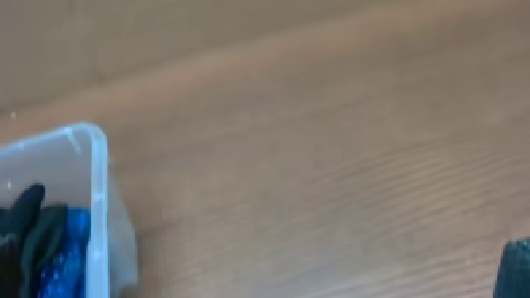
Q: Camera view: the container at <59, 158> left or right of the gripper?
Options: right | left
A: left
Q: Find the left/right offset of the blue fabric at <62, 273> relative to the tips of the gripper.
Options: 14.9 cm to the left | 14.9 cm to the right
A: 14.9 cm to the left
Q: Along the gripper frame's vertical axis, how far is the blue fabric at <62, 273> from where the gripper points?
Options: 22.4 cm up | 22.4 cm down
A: 22.4 cm down
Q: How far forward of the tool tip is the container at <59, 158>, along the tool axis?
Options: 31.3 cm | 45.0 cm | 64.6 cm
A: 31.3 cm
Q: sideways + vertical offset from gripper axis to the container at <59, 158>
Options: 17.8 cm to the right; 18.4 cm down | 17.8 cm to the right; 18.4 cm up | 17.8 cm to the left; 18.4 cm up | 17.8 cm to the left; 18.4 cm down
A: 17.8 cm to the left; 18.4 cm down
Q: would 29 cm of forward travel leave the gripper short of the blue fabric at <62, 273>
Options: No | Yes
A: No
